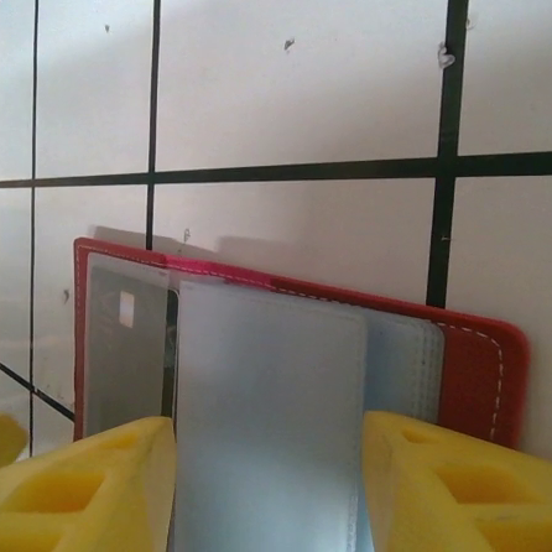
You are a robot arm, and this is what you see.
Taken left-right from the claw, the red card holder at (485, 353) is located 1.5 inches to the right.
To line the gripper up with the red card holder in its own frame, it must move 0.7 inches up.
